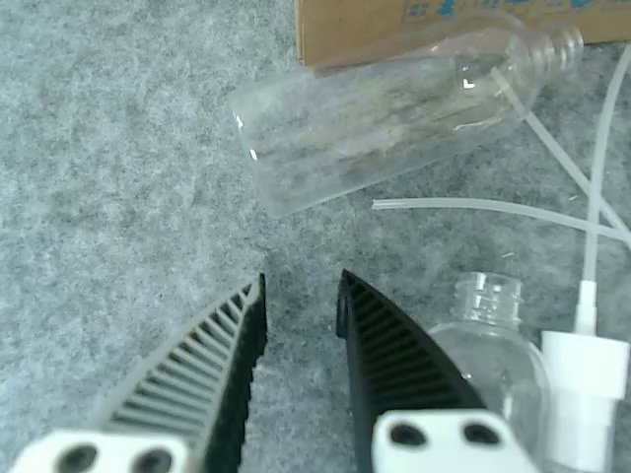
1. What's the camera depth reading for the spot at (487, 262), in mm?
About 166mm.
2. What's the camera depth reading for the spot at (294, 361), in mm?
About 163mm.
3. What's the camera depth reading for the spot at (231, 220), in mm?
About 173mm.
4. What's the camera depth reading for the spot at (35, 103), in mm?
About 186mm.
5. What's the camera depth reading for the spot at (422, 113), in mm?
About 164mm.
6. What's the camera depth reading for the spot at (49, 199), in mm?
About 178mm.
